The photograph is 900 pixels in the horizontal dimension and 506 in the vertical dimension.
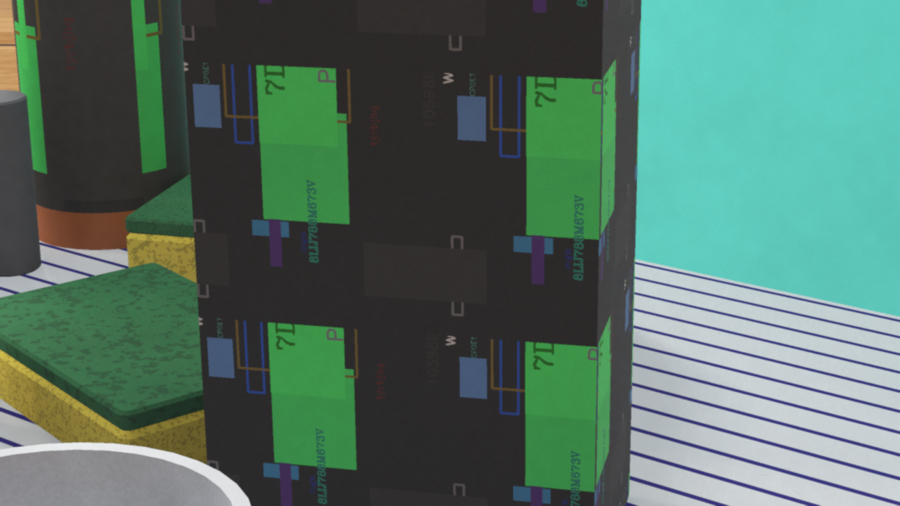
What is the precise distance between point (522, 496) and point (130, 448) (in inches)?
4.87

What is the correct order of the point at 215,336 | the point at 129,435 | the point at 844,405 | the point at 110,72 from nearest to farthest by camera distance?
the point at 215,336 < the point at 129,435 < the point at 844,405 < the point at 110,72

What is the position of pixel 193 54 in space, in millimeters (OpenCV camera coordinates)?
(-58, -45, 403)

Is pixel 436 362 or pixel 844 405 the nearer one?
pixel 436 362

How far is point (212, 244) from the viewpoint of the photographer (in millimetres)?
417

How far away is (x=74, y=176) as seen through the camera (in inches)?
26.99

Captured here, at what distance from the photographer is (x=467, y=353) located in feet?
1.347

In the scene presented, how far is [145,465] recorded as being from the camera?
32.1cm

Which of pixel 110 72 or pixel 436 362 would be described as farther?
pixel 110 72

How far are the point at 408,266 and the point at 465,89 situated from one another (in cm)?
4.4

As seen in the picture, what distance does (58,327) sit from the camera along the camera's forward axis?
545 mm

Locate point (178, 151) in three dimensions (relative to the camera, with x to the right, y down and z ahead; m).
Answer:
(-0.107, -0.040, 0.703)

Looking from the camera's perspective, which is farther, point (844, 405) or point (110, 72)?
point (110, 72)

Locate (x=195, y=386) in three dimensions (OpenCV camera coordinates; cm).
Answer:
(-7.1, 3.7, 50.0)

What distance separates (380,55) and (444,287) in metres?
0.055

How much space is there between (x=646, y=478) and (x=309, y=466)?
112 mm

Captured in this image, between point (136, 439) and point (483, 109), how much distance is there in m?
0.156

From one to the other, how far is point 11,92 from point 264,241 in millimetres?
279

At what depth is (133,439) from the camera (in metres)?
0.486

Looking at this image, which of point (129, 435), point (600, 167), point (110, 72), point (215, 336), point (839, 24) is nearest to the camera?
point (600, 167)

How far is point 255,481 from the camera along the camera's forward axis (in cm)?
43.4

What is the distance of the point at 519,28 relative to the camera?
384mm

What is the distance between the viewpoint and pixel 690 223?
94.0 cm
